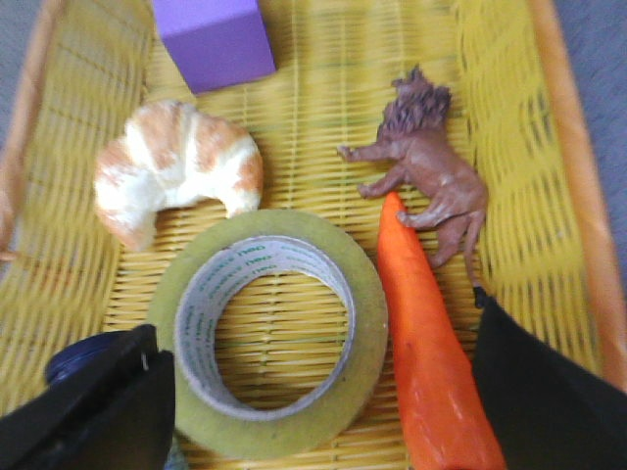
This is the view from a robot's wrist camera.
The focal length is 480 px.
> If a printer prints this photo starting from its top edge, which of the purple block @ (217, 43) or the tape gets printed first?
The purple block.
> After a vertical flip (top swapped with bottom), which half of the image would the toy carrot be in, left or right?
Right.
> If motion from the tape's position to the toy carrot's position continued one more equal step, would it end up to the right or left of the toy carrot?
Right.
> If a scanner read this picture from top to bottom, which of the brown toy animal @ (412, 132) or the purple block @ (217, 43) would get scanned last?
The brown toy animal.
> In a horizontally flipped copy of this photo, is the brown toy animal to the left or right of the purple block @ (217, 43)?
Left.
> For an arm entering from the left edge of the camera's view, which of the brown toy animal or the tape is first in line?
The tape.
